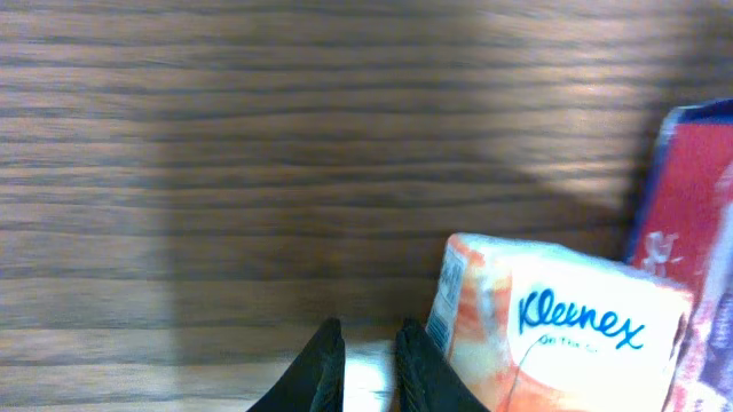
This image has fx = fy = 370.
For this photo, is the spot at <687, 97> or the tissue pack near <560, 332> closer to the camera? Reply in plain English. The tissue pack near <560, 332> is closest.
Say the depth of the snack bag near <687, 218>. Reply in plain English. It's 0.088 m away.
Need depth of the spot at <220, 334> from the camera. Reply in plain English. Depth: 0.096 m.
Quick one: depth of the spot at <353, 325>? Reply in plain English. The depth is 0.100 m.
